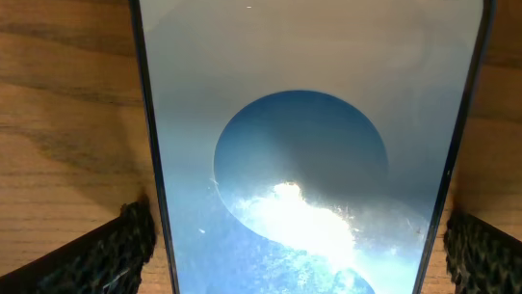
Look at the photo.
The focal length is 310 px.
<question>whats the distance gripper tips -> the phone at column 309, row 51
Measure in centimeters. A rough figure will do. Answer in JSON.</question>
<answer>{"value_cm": 6}</answer>
